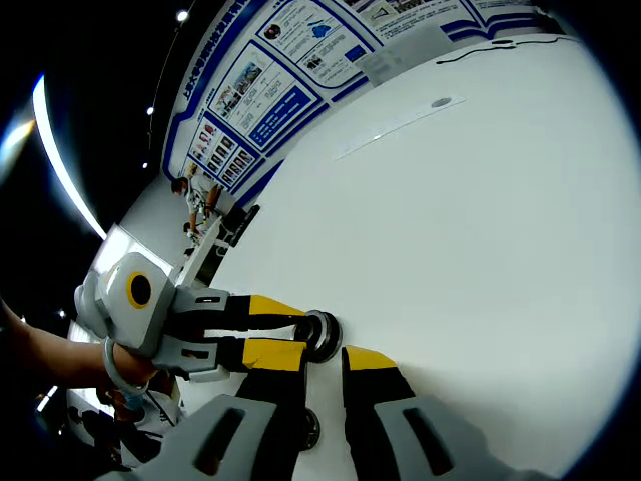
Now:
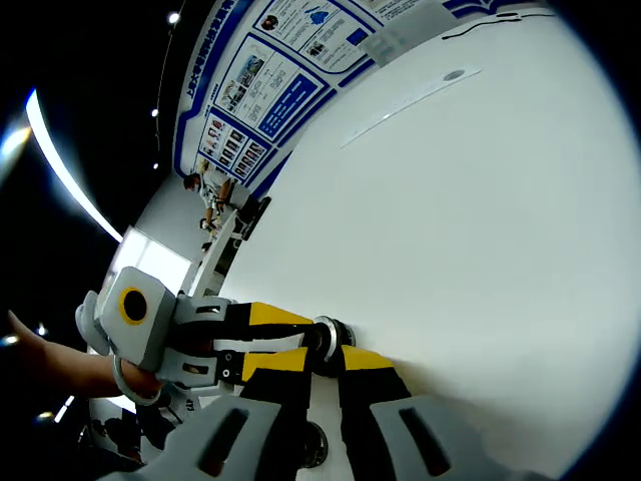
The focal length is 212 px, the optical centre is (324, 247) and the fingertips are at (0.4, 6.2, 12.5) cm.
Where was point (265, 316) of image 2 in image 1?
[264, 307]
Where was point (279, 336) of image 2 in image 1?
[275, 326]
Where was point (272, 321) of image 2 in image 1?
[271, 311]
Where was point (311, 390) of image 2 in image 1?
[307, 380]
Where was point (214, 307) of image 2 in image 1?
[214, 297]
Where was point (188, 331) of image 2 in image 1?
[187, 319]
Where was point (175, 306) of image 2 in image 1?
[175, 294]
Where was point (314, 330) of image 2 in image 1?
[307, 320]
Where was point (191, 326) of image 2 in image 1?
[191, 314]
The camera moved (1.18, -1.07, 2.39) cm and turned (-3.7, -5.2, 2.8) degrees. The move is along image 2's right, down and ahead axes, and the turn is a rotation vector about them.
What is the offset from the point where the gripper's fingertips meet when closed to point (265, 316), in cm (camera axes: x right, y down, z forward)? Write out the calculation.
In image 1: (264, 307)
Lens distortion: small
With the camera's turn undone = (264, 307) rotated by (3.7, 5.2, -2.8) degrees = (288, 294)
Shift in x = 288 − 265 = 23 px
Pixels from centre = 288 − 324 = -36 px
Depth = (focal length × move right − pixels from centre × move ahead) ÷ shift = (212 × 1.18 − (-36) × 2.39) ÷ 23 = (250.16 − (-86.04)) ÷ 23 = 336.2 ÷ 23 = 14.6 cm
Right of the camera ≈ -4.3 cm
Down from the camera ≈ 5.1 cm
From the fingertips = (right, down, depth) − fingertips = (-4.3, 5.1, 14.6) − (0.4, 6.2, 12.5) = (-4.7, -1.1, 2.1) cm
Would the fingertips close on that exact spot? no
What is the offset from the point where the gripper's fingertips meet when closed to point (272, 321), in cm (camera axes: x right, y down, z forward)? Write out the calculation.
In image 1: (271, 311)
Lens distortion: small
With the camera's turn undone = (271, 311) rotated by (3.7, 5.2, -2.8) degrees = (294, 297)
Shift in y = 297 − 321 = -24 px
Pixels from centre = 297 − 247 = 50 px
Depth = (focal length × move down − pixels from centre × move ahead) ÷ shift = (212 × (-1.07) − 50 × 2.39) ÷ (-24) = (-226.84 − 119.5) ÷ (-24) = -346.34 ÷ (-24) = 14.4 cm
Right of the camera ≈ -3.8 cm
Down from the camera ≈ 5.4 cm
From the fingertips = (right, down, depth) − fingertips = (-3.8, 5.4, 14.4) − (0.4, 6.2, 12.5) = (-4.2, -0.8, 1.9) cm
Would the fingertips close on that exact spot? no
